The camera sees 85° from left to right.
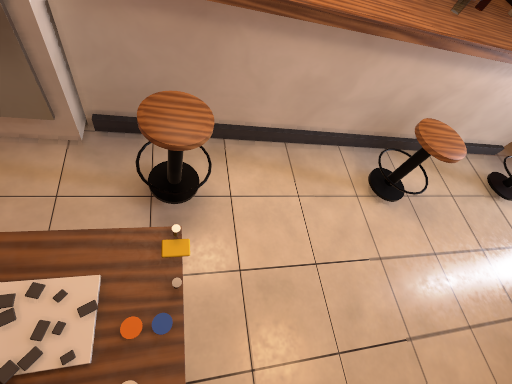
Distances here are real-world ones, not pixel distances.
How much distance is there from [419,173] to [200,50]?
2.334m

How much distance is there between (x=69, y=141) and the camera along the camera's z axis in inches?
76.74

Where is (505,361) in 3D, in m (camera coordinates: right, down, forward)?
(1.755, 1.192, 1.972)

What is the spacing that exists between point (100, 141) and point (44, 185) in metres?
0.463

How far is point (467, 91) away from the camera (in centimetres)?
236.1

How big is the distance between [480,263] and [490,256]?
169 mm

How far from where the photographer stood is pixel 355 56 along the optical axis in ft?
6.210

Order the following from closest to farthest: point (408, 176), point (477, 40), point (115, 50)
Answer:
point (115, 50), point (477, 40), point (408, 176)

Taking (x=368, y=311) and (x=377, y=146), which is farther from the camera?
(x=377, y=146)

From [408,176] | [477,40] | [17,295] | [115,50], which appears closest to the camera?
[17,295]

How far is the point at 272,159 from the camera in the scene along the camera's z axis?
7.743 feet

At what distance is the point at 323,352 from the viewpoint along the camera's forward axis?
1.683 metres

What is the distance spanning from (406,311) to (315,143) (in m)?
1.514

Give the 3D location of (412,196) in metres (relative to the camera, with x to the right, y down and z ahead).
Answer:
(1.441, 0.041, 2.582)

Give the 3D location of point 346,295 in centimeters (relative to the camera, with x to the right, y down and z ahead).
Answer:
(61.6, 70.5, 190.9)

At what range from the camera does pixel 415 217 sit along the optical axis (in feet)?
8.056

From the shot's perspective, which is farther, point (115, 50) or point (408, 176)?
point (408, 176)

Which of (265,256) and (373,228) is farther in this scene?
(373,228)

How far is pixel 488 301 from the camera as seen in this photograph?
220.0 centimetres

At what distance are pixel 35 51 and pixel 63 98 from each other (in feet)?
0.981

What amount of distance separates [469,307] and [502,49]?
1847 mm

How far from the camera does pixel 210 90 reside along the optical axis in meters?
1.954

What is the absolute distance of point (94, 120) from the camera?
1.964m
